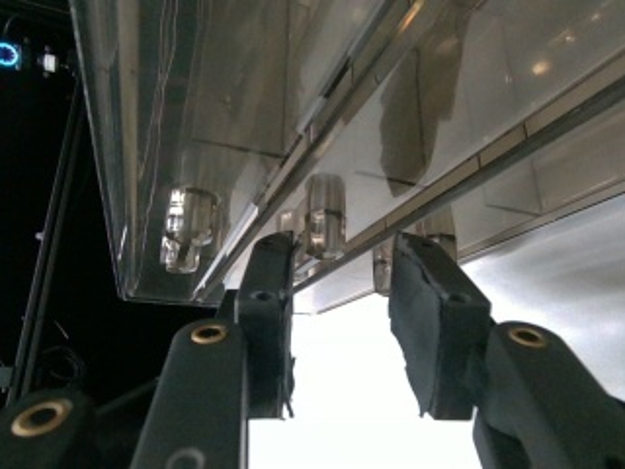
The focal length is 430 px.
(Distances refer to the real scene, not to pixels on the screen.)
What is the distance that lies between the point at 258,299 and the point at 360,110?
0.036m

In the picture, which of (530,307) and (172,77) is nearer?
(172,77)

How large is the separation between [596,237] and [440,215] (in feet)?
0.127

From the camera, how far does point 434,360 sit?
0.075 meters

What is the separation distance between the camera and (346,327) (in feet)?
0.677

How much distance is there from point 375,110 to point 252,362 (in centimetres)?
4.7

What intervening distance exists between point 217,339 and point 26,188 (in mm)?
1204

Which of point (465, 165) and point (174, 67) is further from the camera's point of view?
point (465, 165)

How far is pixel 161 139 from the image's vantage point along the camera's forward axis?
0.251 ft

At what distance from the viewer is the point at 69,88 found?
1.140m

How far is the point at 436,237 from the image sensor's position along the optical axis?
9.8 cm

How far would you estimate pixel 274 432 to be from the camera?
0.287 meters

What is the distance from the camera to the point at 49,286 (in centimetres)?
98.7

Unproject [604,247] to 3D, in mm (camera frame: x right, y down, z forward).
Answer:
(64, 3, 95)

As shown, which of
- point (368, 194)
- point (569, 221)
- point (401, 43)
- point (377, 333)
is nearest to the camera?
point (401, 43)

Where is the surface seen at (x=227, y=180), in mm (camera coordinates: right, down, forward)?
(-18, -12, 92)

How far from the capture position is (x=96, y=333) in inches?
40.46

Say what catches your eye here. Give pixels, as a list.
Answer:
- clear knob (325, 215)
